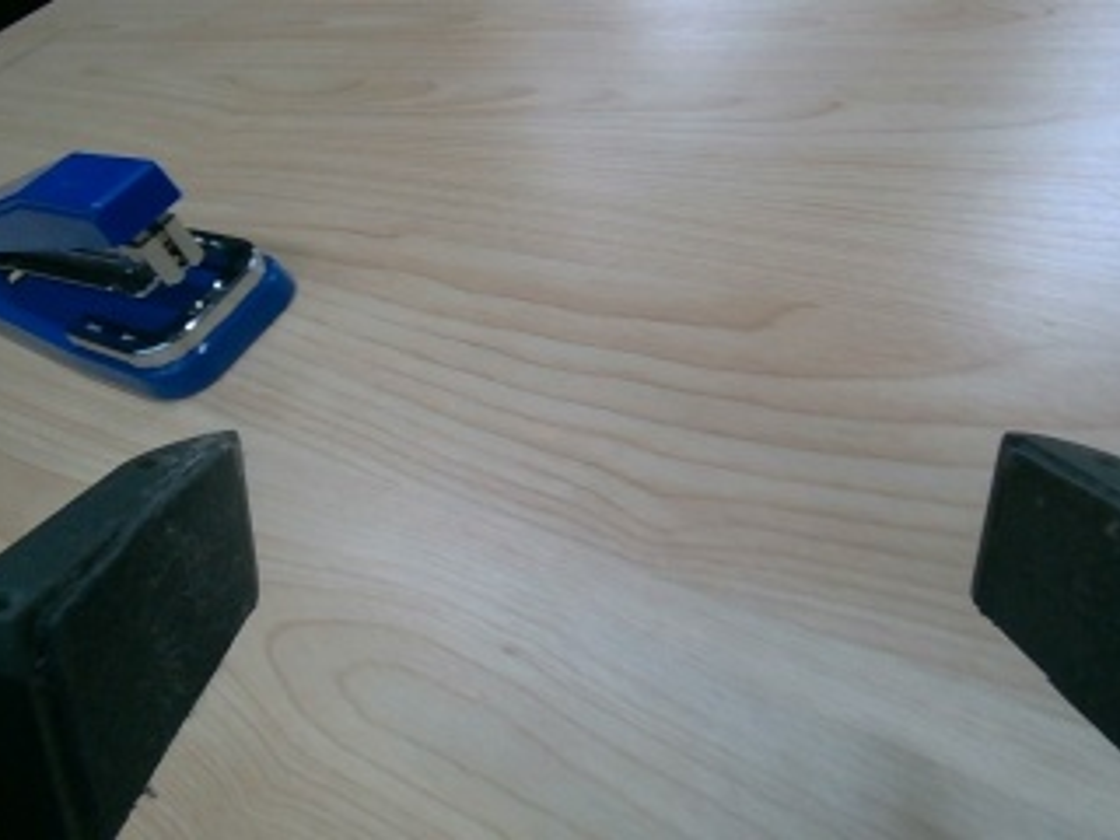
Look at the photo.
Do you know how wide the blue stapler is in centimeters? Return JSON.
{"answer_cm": 8.8}
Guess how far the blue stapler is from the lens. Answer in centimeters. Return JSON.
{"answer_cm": 22.2}
